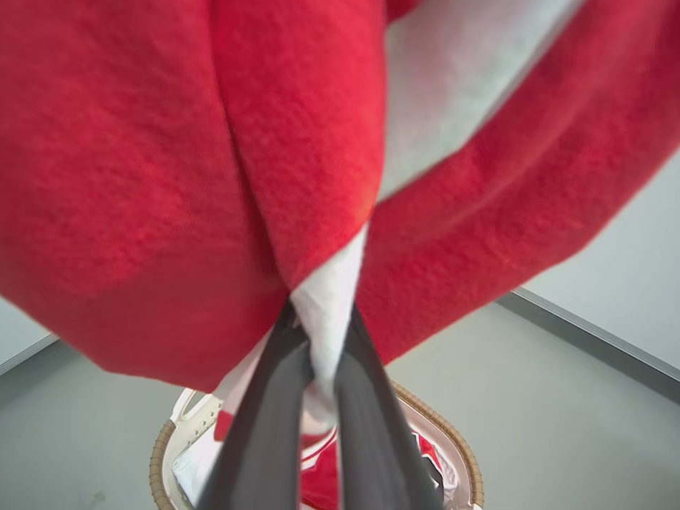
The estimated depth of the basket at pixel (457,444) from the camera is 36.1 cm.
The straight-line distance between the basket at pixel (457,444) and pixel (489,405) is 23.1 cm.
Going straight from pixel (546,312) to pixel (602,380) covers 14.6 cm.
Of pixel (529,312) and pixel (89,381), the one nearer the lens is pixel (89,381).
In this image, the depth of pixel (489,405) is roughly 55.9 cm.
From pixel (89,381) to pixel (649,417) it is 88.1 cm.
